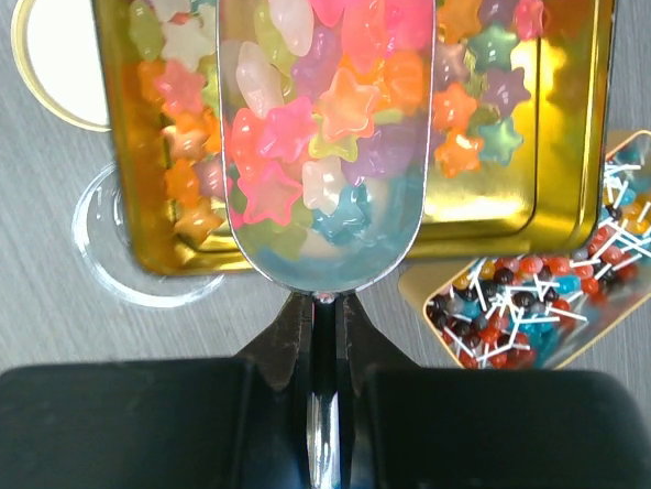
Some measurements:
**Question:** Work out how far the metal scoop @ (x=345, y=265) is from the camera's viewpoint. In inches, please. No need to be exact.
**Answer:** Around 5 in.

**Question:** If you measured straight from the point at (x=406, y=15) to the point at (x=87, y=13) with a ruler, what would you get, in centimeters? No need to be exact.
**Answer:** It comes to 21 cm.

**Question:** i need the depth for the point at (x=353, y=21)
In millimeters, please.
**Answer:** Roughly 110 mm from the viewpoint.

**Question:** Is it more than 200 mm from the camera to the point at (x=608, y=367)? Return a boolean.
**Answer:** true

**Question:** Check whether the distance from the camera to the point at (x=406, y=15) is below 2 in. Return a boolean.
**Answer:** false

